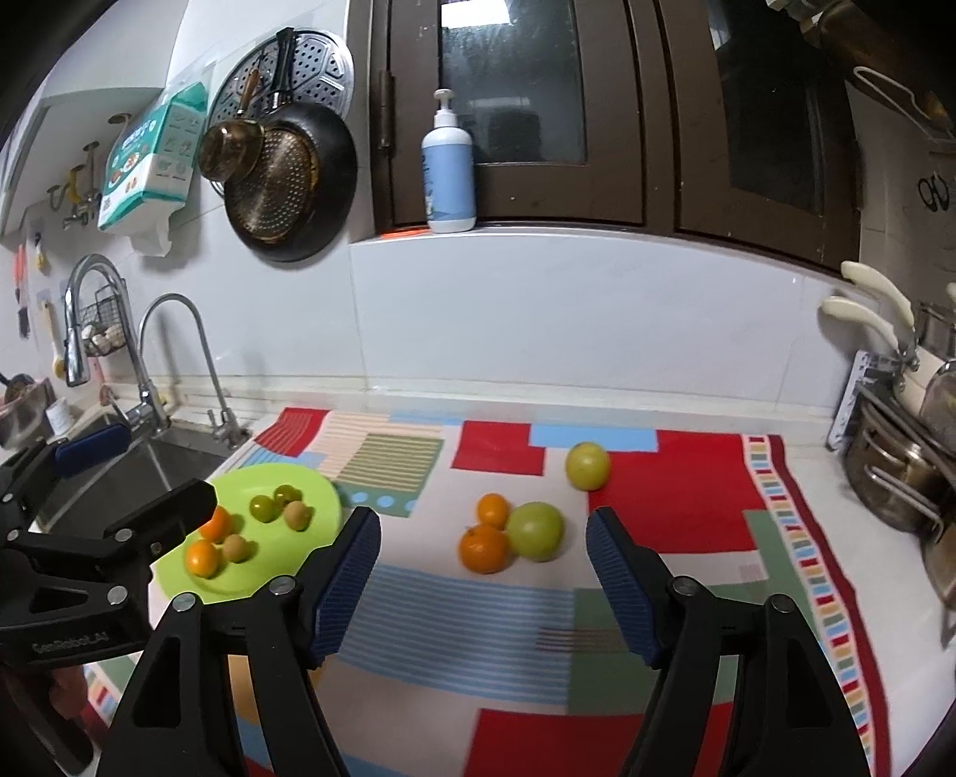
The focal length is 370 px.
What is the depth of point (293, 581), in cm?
7.4
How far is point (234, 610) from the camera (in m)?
0.064
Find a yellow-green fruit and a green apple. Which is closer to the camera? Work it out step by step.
Yellow-green fruit: pixel (589, 462), depth ~ 35.3 cm
Green apple: pixel (536, 524), depth ~ 27.8 cm
Comparison: 27.8 < 35.3
Closer to the camera: green apple
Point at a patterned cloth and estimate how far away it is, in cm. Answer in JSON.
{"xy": [509, 673], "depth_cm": 20.4}
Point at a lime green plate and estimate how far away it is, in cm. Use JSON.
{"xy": [280, 548], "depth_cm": 29.3}
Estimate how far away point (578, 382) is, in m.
0.452
